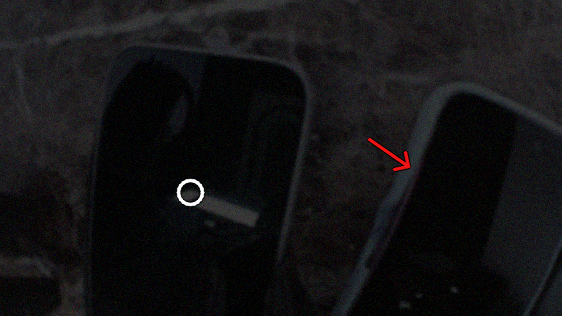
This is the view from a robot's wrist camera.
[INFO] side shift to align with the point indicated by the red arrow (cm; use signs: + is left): -4.9
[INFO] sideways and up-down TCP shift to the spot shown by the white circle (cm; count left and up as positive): (2.1, 1.5)
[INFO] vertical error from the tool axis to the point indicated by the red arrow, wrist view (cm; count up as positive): 3.3
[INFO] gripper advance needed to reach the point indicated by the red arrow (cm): 1.6
